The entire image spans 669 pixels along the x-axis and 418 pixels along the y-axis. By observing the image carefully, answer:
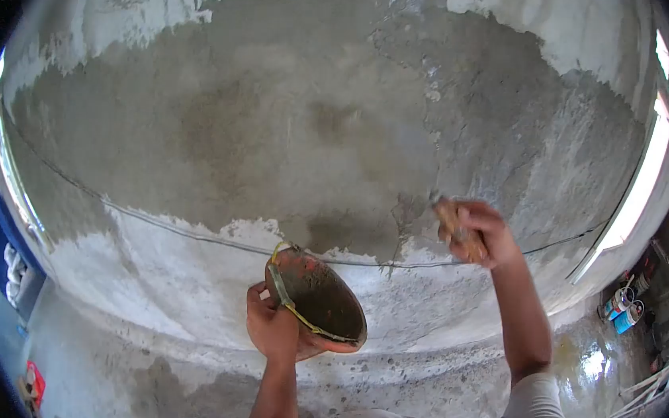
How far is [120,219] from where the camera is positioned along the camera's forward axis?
0.636 metres

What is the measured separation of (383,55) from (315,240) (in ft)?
1.682

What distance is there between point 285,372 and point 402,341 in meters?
1.138

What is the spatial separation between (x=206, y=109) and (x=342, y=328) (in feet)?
2.092

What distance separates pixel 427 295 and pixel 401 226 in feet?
1.404

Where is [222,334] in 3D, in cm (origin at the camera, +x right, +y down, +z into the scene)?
(-65.8, 72.9, 118.9)

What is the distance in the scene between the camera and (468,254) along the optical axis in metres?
0.323

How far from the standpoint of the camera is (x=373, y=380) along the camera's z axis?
125.9 centimetres

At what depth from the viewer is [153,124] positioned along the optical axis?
1.507ft

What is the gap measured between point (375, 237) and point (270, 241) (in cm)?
30.4

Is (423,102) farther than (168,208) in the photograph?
No

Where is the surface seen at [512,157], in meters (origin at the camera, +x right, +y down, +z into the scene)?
(0.473, -0.138, 0.518)

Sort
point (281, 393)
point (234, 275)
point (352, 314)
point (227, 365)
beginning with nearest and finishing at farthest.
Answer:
point (281, 393) → point (352, 314) → point (234, 275) → point (227, 365)

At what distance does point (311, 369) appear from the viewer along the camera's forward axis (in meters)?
1.306

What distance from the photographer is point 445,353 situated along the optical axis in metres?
1.345

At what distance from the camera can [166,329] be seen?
3.955 feet

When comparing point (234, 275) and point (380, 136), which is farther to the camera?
point (234, 275)

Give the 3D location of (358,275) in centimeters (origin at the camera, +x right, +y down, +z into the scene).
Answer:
(7.9, 22.0, 79.7)

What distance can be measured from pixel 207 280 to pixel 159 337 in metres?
1.083

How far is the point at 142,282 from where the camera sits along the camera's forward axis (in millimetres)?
859

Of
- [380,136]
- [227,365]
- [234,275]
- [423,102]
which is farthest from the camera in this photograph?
[227,365]

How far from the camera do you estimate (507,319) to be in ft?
1.015

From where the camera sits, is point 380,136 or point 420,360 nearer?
point 380,136
